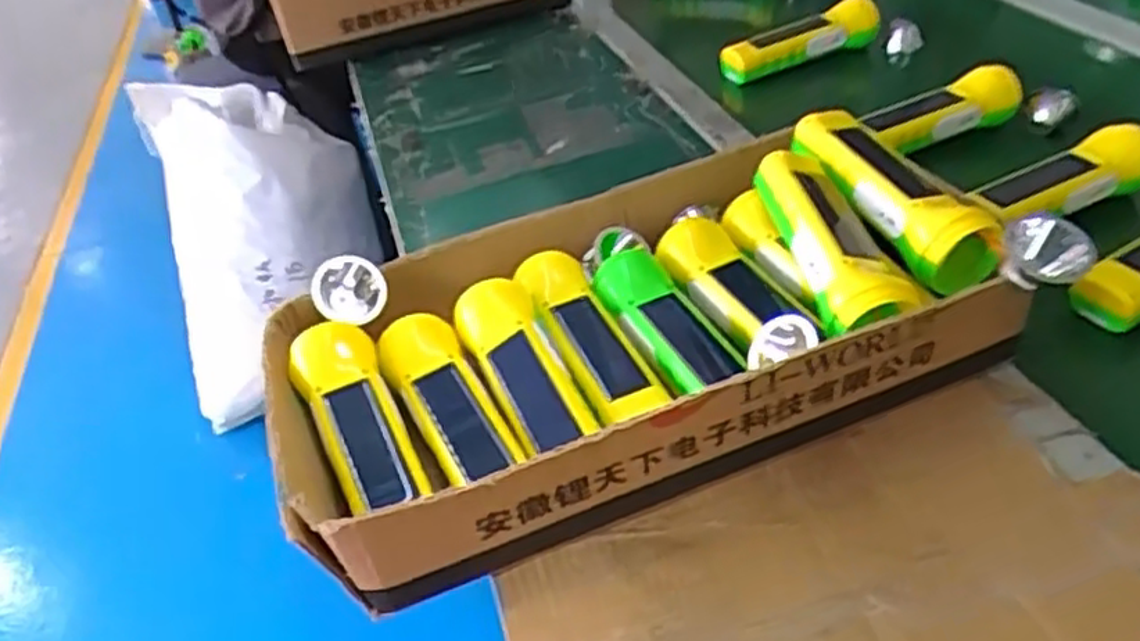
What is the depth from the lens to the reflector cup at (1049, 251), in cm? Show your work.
Edges: (1003, 251), (1098, 252)
Physical size parallel to the image plane: about 5.1 cm
Size in pixels = sqrt((1098 - 1003)^2 + (252 - 251)^2) = 95 px
Focal length: about 870 px
Distance = focal length * physical size / size in pixels = 870 * 5.1 / 95 = 46.7 cm
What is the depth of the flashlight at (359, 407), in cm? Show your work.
Edges: (317, 323), (390, 506)
Physical size parallel to the image plane: about 11.2 cm
Size in pixels = sqrt((390 - 317)^2 + (506 - 323)^2) = 197 px
Distance = focal length * physical size / size in pixels = 870 * 11.2 / 197 = 49.5 cm
